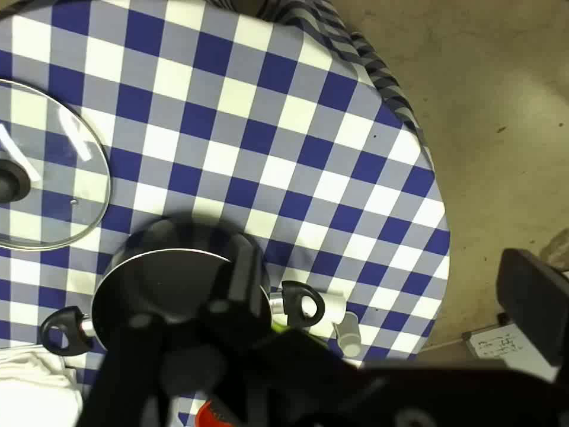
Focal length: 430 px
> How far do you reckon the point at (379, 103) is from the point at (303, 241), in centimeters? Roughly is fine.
Around 23 cm.
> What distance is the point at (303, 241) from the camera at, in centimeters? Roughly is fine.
I'd say 66 cm.
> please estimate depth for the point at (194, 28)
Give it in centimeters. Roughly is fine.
About 51 cm.
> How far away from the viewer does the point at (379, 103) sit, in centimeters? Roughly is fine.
Estimated at 56 cm.
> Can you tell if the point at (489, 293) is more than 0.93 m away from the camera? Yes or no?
yes
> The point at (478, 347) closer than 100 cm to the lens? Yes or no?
no
